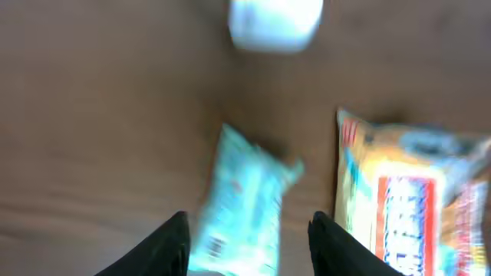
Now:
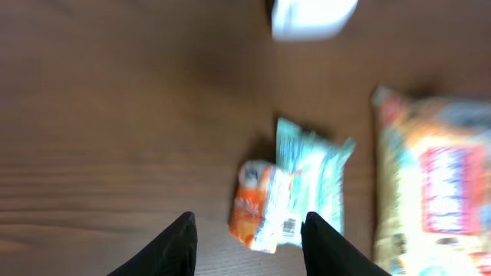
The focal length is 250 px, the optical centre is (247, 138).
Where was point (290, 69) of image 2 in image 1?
[247, 78]
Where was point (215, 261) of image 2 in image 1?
out of view
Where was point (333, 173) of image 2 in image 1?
[273, 195]
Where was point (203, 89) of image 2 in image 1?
[147, 87]
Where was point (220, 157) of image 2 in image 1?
[154, 162]
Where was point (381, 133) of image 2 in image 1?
[339, 157]
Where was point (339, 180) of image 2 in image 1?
[279, 204]
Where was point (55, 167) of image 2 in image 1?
out of view
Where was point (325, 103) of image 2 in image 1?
[282, 119]
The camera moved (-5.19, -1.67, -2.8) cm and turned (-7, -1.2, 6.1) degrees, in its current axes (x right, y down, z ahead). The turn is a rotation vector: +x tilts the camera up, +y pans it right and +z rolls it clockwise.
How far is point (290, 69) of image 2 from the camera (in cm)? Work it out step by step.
Match in image 1: (247, 78)
Lens distortion: small
With the camera's turn undone = (247, 78) rotated by (7, 1.2, -6.1) degrees = (244, 45)
Parallax in x = 244 - 290 = -46 px
Pixels from centre = 244 - 247 = -3 px
Depth = (focal length · move right - pixels from centre · move ahead) / parallax = (250 · (-5.19) - (-3) · (-2.8)) / (-46) = (-1297.5 - 8.4) / (-46) = -1305.9 / (-46) = 28.4 cm
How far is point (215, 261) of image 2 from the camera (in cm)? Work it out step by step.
Match in image 1: out of view, so can't triangulate
Estimated depth ≈ 25.1 cm
